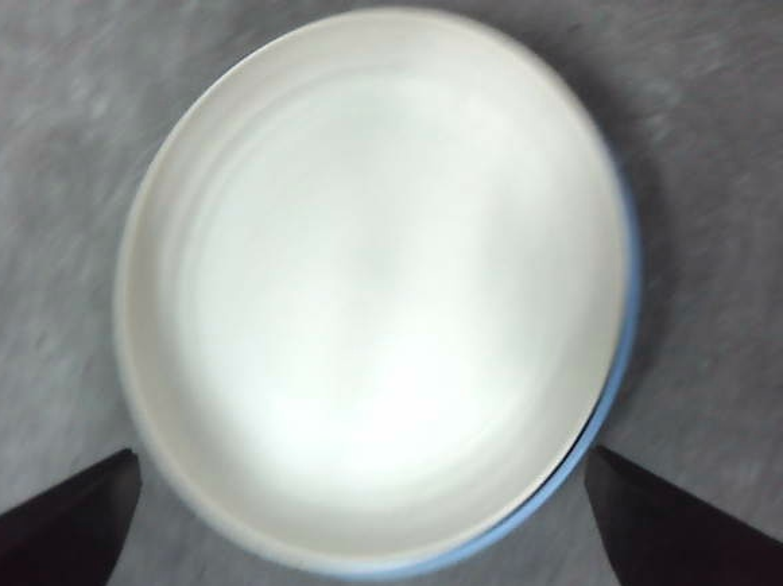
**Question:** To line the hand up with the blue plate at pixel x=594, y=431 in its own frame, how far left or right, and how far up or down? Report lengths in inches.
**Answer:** 2.9 right, then 1.3 down

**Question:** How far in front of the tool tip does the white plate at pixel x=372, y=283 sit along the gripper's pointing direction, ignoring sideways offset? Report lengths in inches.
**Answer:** 5.5

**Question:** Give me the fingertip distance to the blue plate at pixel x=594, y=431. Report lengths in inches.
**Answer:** 4.1

